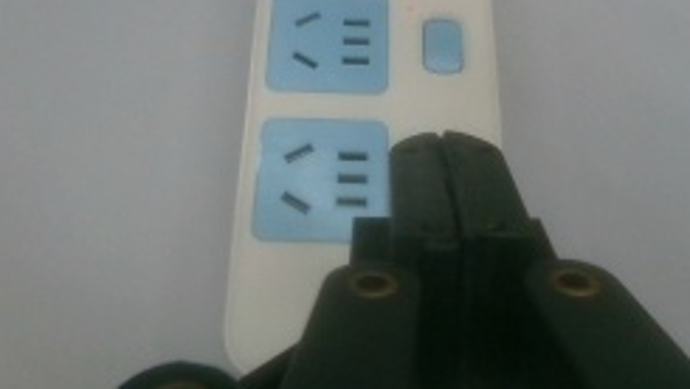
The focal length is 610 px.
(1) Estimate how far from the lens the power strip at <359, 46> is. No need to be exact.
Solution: It's about 18 centimetres away.
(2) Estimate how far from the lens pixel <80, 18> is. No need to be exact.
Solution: It's about 21 centimetres away.
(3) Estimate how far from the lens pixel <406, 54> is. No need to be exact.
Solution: It's about 17 centimetres away.
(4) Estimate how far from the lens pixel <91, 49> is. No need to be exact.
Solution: It's about 21 centimetres away.
